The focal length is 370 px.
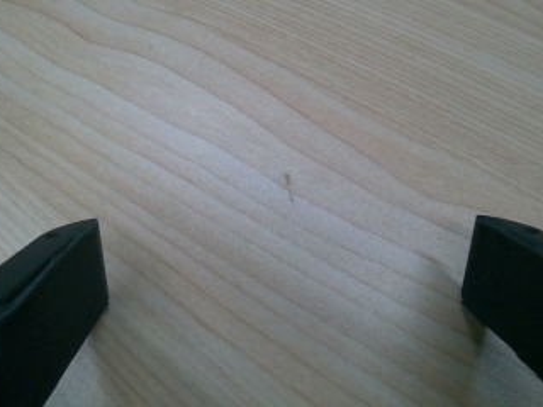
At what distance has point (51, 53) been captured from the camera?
132 millimetres

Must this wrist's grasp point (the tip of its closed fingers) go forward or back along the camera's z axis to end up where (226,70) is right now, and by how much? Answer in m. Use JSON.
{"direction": "forward", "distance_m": 0.020}

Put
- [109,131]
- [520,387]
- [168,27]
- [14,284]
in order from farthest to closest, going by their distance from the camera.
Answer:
[168,27] → [109,131] → [520,387] → [14,284]

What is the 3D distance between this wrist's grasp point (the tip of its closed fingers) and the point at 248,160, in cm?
2.3

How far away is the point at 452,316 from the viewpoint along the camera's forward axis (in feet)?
0.322

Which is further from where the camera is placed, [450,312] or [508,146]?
[508,146]

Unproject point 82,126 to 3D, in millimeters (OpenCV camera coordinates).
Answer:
(-63, -26, 118)

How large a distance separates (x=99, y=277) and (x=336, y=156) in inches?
3.02

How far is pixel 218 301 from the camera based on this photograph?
0.097 meters

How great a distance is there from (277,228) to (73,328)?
5.8cm

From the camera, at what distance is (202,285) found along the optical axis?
98 mm

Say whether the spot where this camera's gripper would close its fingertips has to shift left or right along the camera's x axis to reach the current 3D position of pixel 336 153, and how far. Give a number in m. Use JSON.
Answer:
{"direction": "right", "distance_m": 0.018}

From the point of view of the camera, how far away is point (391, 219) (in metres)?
0.109

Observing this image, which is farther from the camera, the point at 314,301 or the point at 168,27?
the point at 168,27

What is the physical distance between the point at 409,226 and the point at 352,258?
20 millimetres

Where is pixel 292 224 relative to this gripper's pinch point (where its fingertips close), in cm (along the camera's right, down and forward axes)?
(0.3, 0.0, -0.6)

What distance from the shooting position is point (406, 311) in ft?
0.322

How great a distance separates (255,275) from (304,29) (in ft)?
0.323

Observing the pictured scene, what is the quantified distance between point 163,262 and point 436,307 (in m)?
0.074

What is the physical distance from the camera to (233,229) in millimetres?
105

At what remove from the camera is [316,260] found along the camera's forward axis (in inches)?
4.05

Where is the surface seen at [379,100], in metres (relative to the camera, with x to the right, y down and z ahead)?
(0.037, -0.035, 0.129)

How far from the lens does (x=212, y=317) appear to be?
0.095m

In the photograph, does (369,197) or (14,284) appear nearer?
(14,284)

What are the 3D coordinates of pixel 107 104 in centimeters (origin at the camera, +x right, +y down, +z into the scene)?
(-5.6, -3.4, 12.3)

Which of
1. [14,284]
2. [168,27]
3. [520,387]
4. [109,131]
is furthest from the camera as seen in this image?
[168,27]
